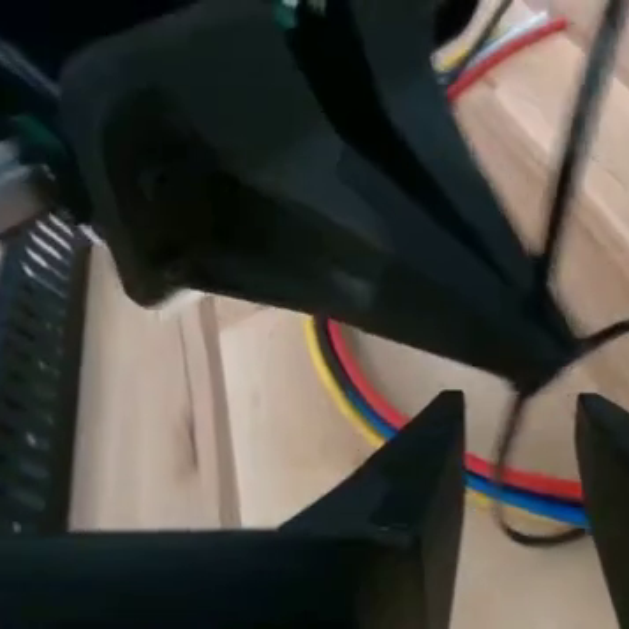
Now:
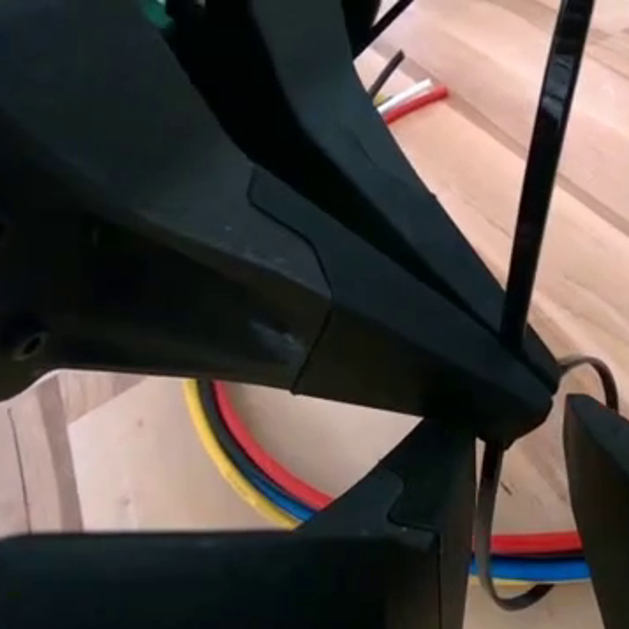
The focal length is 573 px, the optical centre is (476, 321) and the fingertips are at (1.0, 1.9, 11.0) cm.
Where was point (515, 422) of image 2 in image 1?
[536, 373]
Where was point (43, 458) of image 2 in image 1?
[201, 356]
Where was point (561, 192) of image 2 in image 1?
out of view
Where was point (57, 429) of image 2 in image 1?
[211, 335]
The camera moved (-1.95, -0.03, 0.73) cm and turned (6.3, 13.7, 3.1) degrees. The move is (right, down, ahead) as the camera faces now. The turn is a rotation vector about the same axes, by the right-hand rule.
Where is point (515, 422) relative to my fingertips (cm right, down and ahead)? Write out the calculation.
Match in image 1: (536, 373)
Lens distortion: small
Corrected for the turn = (536, 373) rotated by (-6.3, -13.7, -3.1) degrees = (403, 438)
Shift in x = 403 - 515 = -112 px
Pixels from centre = 403 - 476 = -73 px
Depth = (focal length * move right - pixels from centre * move ahead) / shift = (573 * (-1.95) - (-73) * 0.73) / (-112) = (-1117.35 - (-53.29)) / (-112) = -1064.06 / (-112) = 9.5 cm
Right of the camera = (x - centre x) * depth / focal length = (515 - 476) * 9.5 / 573 = 0.6 cm
Down from the camera = (y - centre y) * depth / focal length = (422 - 321) * 9.5 / 573 = 1.7 cm
Offset = (right, down, depth) - fingertips = (0.6, 1.7, 9.5) - (1.0, 1.9, 11.0) = (-0.4, -0.2, -1.5) cm
If I closed now, would that point be between the fingertips? yes
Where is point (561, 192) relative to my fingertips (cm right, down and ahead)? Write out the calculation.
Match in image 1: out of view, so can't triangulate
Depth ~ 25.1 cm
Right of the camera = (x - centre x) * depth / focal length = (561 - 476) * 25.1 / 573 = 3.7 cm
Down from the camera = (y - centre y) * depth / focal length = (192 - 321) * 25.1 / 573 = -5.7 cm
Offset = (right, down, depth) - fingertips = (3.7, -5.7, 25.1) - (1.0, 1.9, 11.0) = (2.7, -7.6, 14.1) cm
If I closed now, would that point be between the fingertips? no
